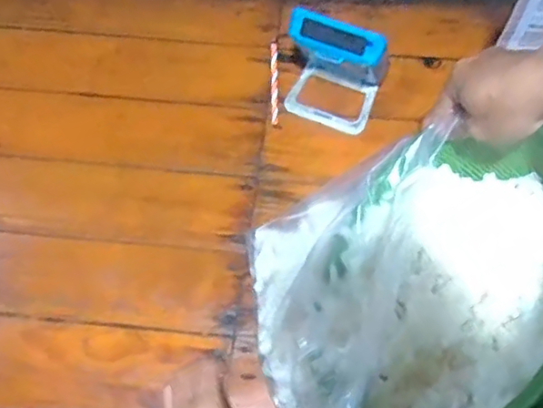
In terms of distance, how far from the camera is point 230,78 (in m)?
0.727

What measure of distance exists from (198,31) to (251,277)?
0.319 m

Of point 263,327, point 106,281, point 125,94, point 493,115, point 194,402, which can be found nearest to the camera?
point 493,115

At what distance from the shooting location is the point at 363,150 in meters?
0.677

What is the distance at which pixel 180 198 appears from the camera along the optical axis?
0.677 m

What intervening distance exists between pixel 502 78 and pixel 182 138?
1.271 ft

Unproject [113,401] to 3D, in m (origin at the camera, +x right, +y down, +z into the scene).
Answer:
(-0.152, 0.189, 0.594)

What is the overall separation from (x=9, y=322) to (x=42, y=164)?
6.96 inches

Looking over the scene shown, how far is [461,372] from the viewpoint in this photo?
18.41 inches

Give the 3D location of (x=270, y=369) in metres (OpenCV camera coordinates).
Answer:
(-0.001, 0.152, 0.564)

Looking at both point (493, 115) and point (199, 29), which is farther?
point (199, 29)

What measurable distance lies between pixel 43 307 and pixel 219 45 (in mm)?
359

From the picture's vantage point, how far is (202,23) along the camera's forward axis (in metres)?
0.754

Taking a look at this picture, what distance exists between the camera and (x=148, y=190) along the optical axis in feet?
2.241

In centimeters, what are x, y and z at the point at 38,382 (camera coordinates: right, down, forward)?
(-22.8, 17.4, 60.9)

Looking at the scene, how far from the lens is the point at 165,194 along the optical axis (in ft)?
2.230

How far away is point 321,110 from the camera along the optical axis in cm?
70.2

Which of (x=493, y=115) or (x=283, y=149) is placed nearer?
(x=493, y=115)

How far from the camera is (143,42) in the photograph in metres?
0.739

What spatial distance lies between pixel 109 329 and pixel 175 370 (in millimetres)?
81

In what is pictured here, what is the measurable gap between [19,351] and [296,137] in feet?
1.193

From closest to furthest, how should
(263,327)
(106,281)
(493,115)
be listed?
(493,115), (263,327), (106,281)

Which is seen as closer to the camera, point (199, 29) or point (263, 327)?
point (263, 327)
